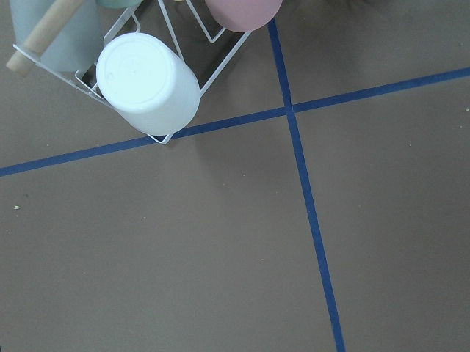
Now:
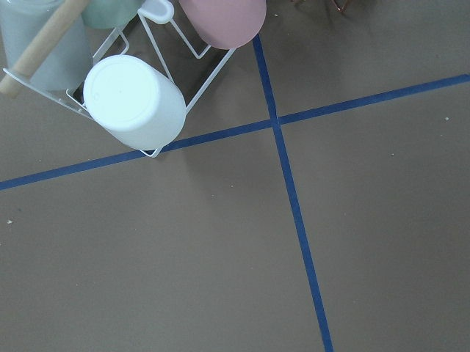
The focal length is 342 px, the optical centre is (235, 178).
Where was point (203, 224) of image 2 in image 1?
[213, 213]
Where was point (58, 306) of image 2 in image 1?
[65, 293]
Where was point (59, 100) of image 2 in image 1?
[70, 81]
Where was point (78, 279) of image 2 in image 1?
[86, 267]
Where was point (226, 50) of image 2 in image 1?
[241, 33]
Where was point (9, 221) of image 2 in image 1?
[16, 207]
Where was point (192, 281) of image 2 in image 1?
[201, 271]
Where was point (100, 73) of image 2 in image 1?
[115, 51]
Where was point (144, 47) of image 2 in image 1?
[155, 30]
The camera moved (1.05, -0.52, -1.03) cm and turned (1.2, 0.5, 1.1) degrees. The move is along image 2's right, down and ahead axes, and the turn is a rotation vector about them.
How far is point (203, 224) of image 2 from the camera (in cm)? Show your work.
In image 1: (213, 213)
Lens distortion: small
Corrected for the turn = (213, 213) rotated by (-1.2, -0.5, -1.1) degrees = (211, 221)
Shift in x = 211 − 203 = 8 px, too small to triangulate
Depth ≈ 41.2 cm
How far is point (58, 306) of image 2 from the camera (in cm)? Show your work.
In image 1: (65, 293)
Lens distortion: small
Corrected for the turn = (65, 293) rotated by (-1.2, -0.5, -1.1) degrees = (62, 305)
Shift in x = 62 − 58 = 4 px, too small to triangulate
Depth ≈ 41.5 cm
